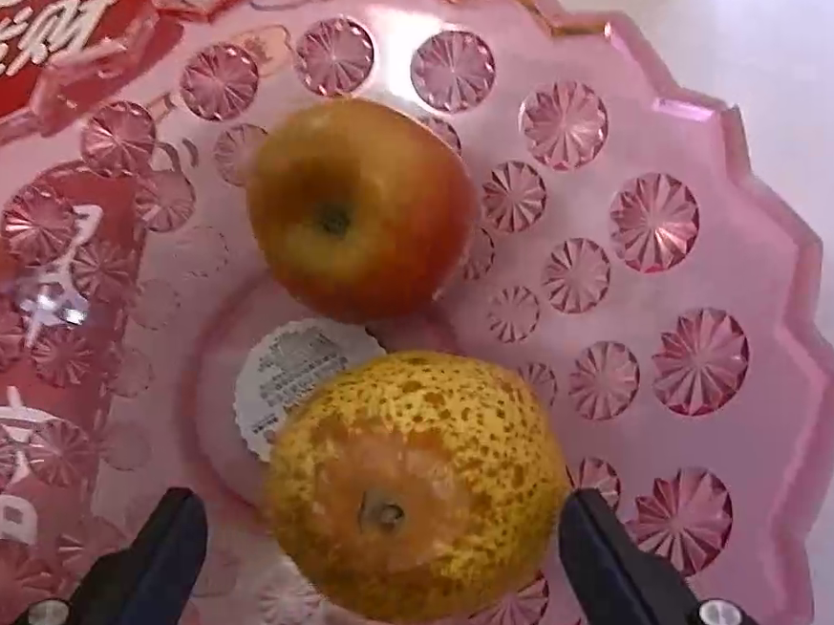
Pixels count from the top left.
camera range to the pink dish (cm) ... 13
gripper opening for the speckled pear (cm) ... 7
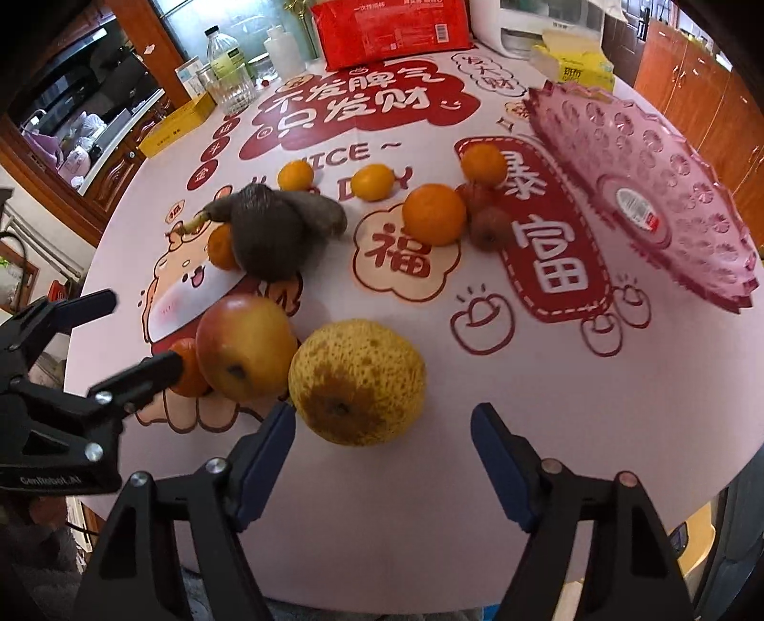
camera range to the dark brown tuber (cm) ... 18
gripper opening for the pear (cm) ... 7
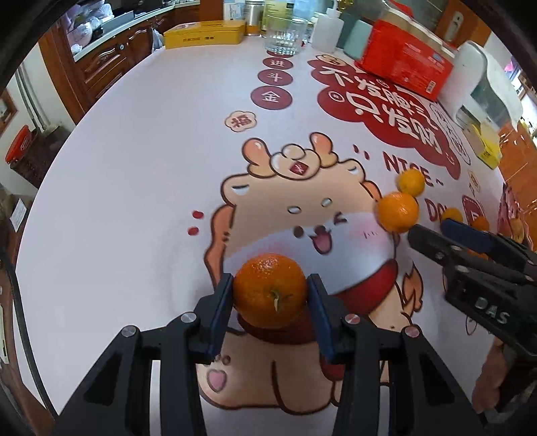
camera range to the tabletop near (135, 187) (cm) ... 16
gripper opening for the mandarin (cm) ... 4
